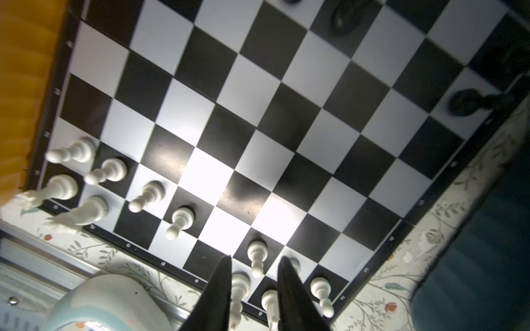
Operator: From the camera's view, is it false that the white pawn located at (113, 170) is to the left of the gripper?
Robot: no
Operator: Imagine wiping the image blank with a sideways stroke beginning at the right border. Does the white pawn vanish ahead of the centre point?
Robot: no
